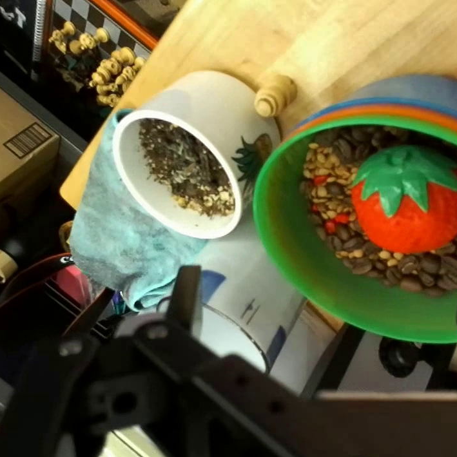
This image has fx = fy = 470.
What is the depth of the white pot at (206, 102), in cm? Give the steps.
Physical span: about 7.4 cm
Edges: (158, 93), (242, 213)
Span in the image = sqrt((242 - 158)^2 + (213 - 93)^2) = 146 px
Depth = focal length * physical span / span in the image = 470 * 7.4 / 146 = 23.8 cm
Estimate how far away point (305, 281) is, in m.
0.243
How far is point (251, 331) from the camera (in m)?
0.240
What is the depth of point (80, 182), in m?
0.418
